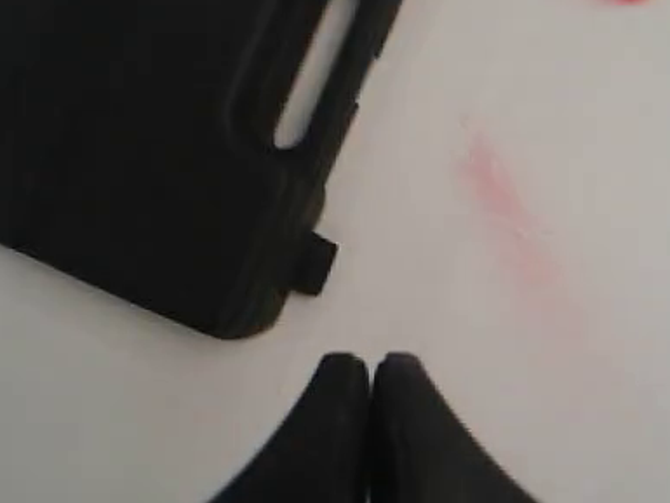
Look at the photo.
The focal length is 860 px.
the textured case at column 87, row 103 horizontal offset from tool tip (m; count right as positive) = -0.123
